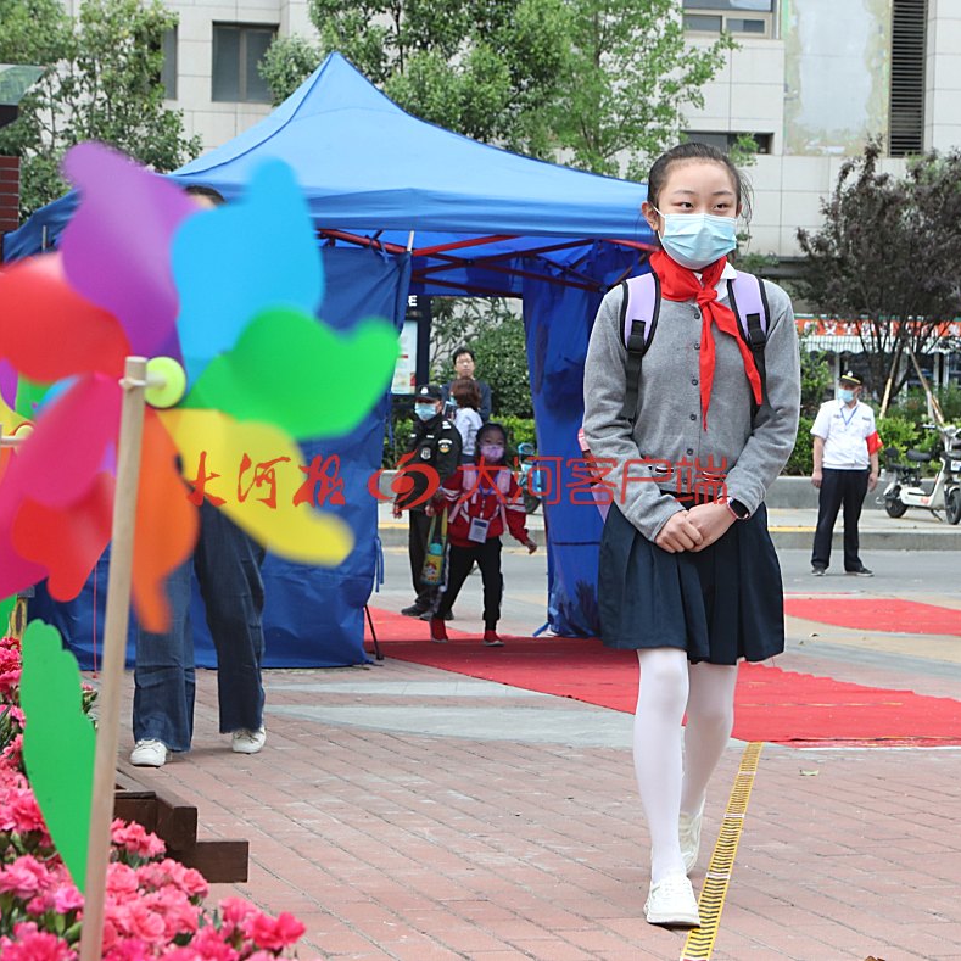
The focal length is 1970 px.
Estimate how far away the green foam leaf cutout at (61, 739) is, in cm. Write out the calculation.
Endpoints: (51, 625), (67, 868)
Physical size ≈ 34.5 cm
Size in the image = √((67 - 51)² + (868 - 625)²) = 244 px
Distance from the camera = focal length · physical size / size in the image = 1970 · 34.5 / 244 = 278.5 cm
